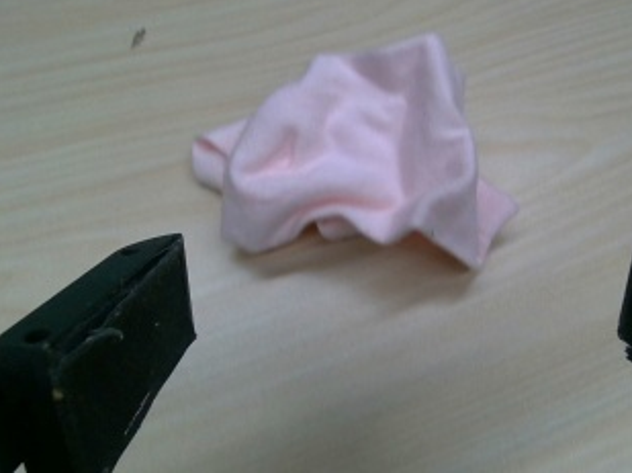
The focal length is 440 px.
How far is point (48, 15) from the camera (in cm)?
24.1
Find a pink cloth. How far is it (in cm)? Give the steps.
Pixel: (346, 158)
Edge pixels: (224, 236), (469, 131)
Span in pixels = sqrt((469 - 224)^2 + (236 - 131)^2) = 267 px
Physical span ≈ 9.4 cm
Distance from the camera = focal length * physical span / span in pixels = 440 * 9.4 / 267 = 15.5 cm
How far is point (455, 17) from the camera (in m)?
0.251
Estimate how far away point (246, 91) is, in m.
0.216
